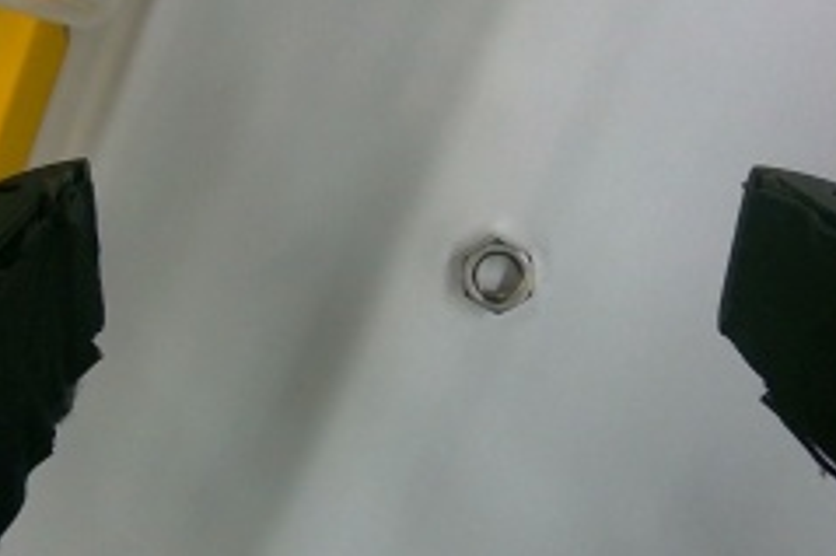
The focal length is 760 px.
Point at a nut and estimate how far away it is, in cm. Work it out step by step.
Position in the image: (498, 278)
Edge pixels: (498, 239), (498, 312)
Apparent span = 312 − 239 = 73 px
Actual span ≈ 2.4 cm
Depth = focal length × actual span ÷ apparent span = 760 × 2.4 ÷ 73 = 25.0 cm
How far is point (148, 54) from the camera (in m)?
0.25
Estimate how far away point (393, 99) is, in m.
0.24
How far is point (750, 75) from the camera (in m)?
0.23
